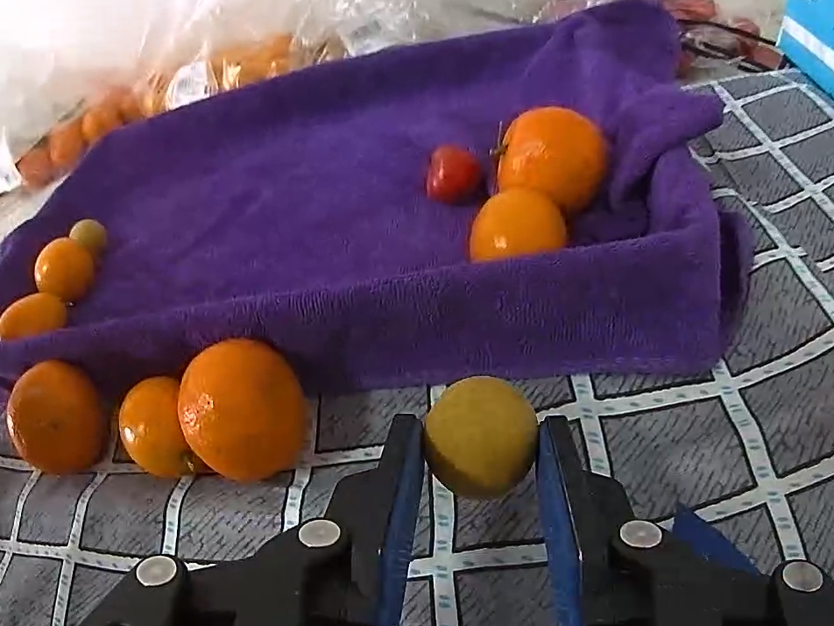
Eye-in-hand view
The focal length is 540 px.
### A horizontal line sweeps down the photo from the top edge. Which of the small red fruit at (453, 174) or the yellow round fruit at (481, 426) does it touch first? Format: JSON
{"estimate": "the small red fruit"}

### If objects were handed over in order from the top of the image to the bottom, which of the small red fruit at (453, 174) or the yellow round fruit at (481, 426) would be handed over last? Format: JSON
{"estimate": "the yellow round fruit"}

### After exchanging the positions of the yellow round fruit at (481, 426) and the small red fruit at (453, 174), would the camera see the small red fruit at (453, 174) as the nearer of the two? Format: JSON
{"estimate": "yes"}

